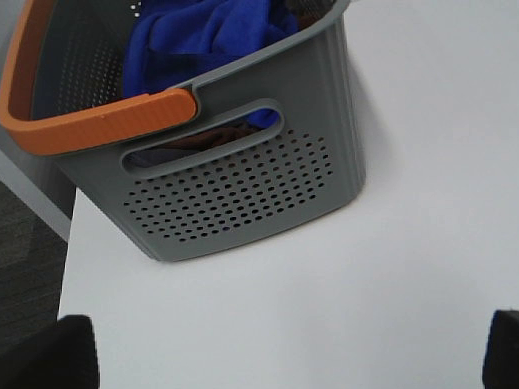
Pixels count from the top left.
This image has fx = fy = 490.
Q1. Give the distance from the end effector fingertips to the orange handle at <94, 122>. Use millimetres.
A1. 252 millimetres.

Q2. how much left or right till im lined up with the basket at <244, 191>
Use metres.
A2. 0.034 metres to the left.

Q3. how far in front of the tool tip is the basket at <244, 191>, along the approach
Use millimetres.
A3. 286 millimetres.

